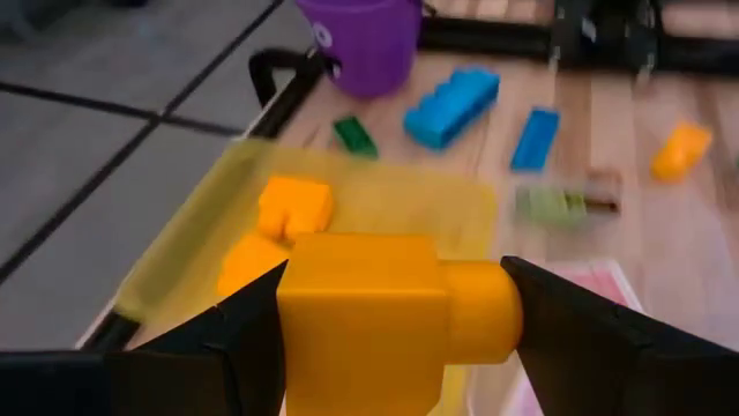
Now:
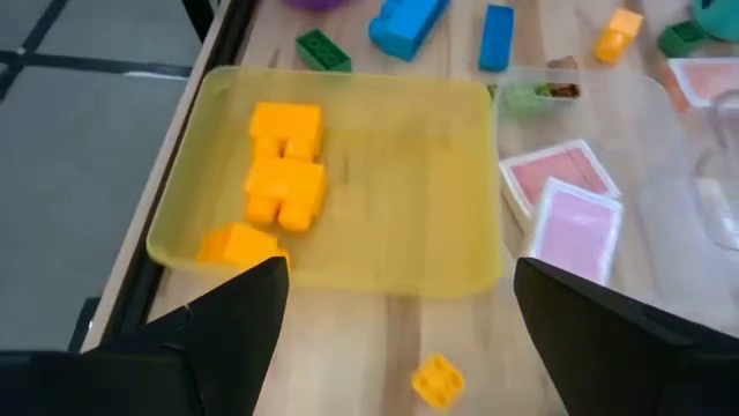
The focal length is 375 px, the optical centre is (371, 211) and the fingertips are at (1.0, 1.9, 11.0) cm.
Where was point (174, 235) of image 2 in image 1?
[155, 288]
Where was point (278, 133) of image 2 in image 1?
[284, 207]
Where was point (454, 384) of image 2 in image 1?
out of view
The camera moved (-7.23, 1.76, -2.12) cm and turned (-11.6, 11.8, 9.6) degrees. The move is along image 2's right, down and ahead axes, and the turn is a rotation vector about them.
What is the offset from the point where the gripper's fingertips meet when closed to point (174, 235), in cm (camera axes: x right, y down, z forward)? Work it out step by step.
Match in image 1: (155, 288)
Lens distortion: small
With the camera's turn undone = (155, 288) rotated by (11.6, -11.8, -9.6) degrees = (59, 263)
Parallax in x = 59 − 174 = -115 px
Pixels from centre = 59 − 371 = -312 px
Depth = (focal length × move right − pixels from centre × move ahead) ÷ parallax = (375 × (-7.23) − (-312) × (-2.12)) ÷ (-115) = (-2711.25 − 661.44) ÷ (-115) = -3372.69 ÷ (-115) = 29.3 cm
Right of the camera = (x − centre x) × depth ÷ focal length = (174 − 371) × 29.3 ÷ 375 = -15.4 cm
Down from the camera = (y − centre y) × depth ÷ focal length = (235 − 211) × 29.3 ÷ 375 = 1.9 cm
From the fingertips = (right, down, depth) − fingertips = (-15.4, 1.9, 29.3) − (1.0, 1.9, 11.0) = (-16.4, 0.0, 18.3) cm
Between the fingers? no
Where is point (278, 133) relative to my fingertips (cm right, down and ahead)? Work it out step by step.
Match in image 1: (284, 207)
Lens distortion: small
With the camera's turn undone = (284, 207) rotated by (11.6, -11.8, -9.6) degrees = (189, 150)
Parallax in x = 189 − 278 = -89 px
Pixels from centre = 189 − 371 = -182 px
Depth = (focal length × move right − pixels from centre × move ahead) ÷ parallax = (375 × (-7.23) − (-182) × (-2.12)) ÷ (-89) = (-2711.25 − 385.84) ÷ (-89) = -3097.09 ÷ (-89) = 34.8 cm
Right of the camera = (x − centre x) × depth ÷ focal length = (278 − 371) × 34.8 ÷ 375 = -8.6 cm
Down from the camera = (y − centre y) × depth ÷ focal length = (133 − 211) × 34.8 ÷ 375 = -7.2 cm
From the fingertips = (right, down, depth) − fingertips = (-8.6, -7.2, 34.8) − (1.0, 1.9, 11.0) = (-9.6, -9.1, 23.8) cm
Between the fingers? no
